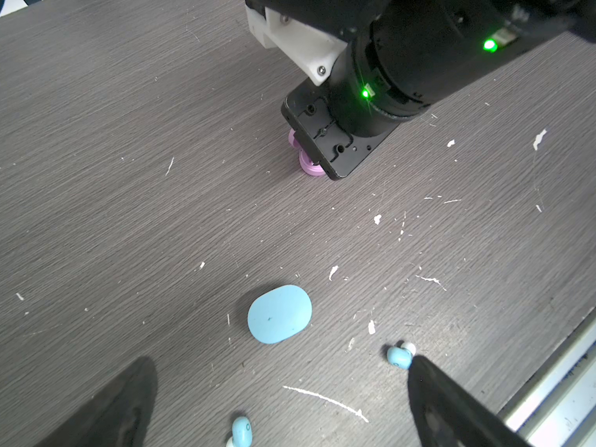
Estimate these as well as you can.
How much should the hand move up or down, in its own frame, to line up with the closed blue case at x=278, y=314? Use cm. 8 cm down
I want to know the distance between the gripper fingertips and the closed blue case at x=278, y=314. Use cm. ~13 cm
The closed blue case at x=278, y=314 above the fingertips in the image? yes
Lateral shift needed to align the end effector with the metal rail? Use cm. 28 cm to the right
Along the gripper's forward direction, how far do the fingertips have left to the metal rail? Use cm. ~9 cm
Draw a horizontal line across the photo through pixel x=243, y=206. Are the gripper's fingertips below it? yes
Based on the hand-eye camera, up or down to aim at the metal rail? down
